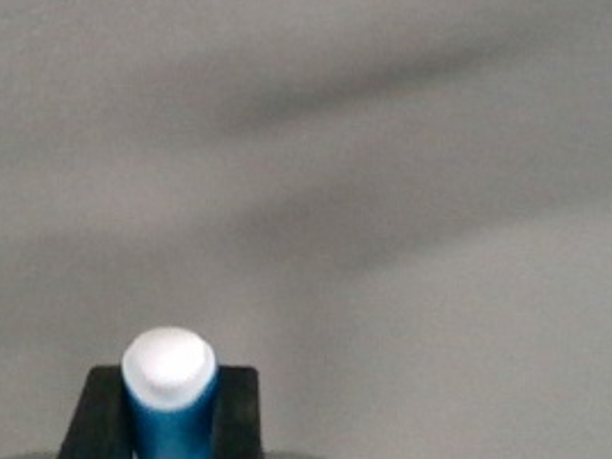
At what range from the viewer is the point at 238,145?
0.19 metres

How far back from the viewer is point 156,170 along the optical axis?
18.9cm

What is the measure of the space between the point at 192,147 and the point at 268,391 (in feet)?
0.28

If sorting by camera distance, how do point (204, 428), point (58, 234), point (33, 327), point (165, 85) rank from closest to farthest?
1. point (204, 428)
2. point (165, 85)
3. point (58, 234)
4. point (33, 327)

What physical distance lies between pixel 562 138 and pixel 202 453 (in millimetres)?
102

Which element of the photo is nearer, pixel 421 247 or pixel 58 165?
pixel 58 165

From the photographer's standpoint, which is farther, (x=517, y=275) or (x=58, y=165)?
(x=517, y=275)

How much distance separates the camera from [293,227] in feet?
0.67

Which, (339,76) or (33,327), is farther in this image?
(33,327)

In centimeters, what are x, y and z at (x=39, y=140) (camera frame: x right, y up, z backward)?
(-5.6, 1.8, -18.0)

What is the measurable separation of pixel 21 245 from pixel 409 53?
97 millimetres

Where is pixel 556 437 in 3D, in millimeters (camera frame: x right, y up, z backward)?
(72, -59, -273)

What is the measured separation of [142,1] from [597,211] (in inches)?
4.56

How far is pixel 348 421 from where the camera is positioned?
259 mm

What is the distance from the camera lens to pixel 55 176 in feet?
0.61

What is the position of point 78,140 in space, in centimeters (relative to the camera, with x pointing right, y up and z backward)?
(-4.7, 1.9, -18.1)

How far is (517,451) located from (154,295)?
0.410 feet

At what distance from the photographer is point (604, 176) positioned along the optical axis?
0.669 ft

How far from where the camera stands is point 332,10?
0.17m

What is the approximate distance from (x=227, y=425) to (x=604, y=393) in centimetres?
15.2

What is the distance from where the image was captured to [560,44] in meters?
0.18

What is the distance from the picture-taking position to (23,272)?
0.21 metres

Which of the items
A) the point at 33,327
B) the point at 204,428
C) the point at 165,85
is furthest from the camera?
the point at 33,327
